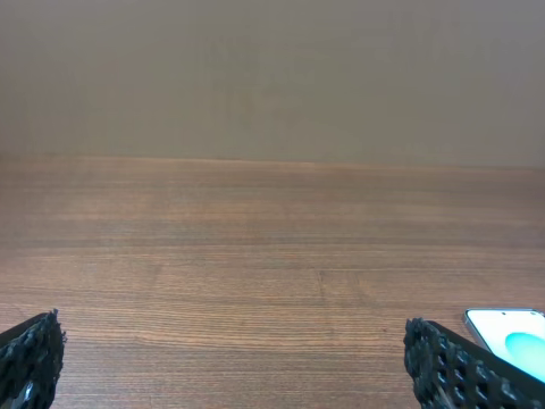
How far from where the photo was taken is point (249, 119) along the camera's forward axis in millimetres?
599

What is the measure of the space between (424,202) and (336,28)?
278 mm

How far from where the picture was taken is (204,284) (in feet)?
1.182

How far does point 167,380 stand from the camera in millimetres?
267

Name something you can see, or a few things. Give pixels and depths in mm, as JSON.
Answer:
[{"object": "phone", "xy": [537, 345], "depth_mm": 317}]

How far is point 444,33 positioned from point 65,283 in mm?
592

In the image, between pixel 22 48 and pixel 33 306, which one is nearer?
pixel 33 306

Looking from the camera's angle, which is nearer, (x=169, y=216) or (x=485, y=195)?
(x=169, y=216)

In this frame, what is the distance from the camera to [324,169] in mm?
614

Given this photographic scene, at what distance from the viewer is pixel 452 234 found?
1.531 ft

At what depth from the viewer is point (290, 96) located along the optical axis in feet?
1.913

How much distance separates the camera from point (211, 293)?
350 mm

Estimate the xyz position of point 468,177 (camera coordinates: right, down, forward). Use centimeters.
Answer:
(31.4, -4.3, 61.7)

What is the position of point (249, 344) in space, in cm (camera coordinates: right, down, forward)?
(-2.0, 11.6, 30.2)

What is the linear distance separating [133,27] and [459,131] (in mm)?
537

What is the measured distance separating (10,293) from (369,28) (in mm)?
556

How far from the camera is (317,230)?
457 millimetres

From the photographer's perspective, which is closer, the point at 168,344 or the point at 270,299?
the point at 168,344
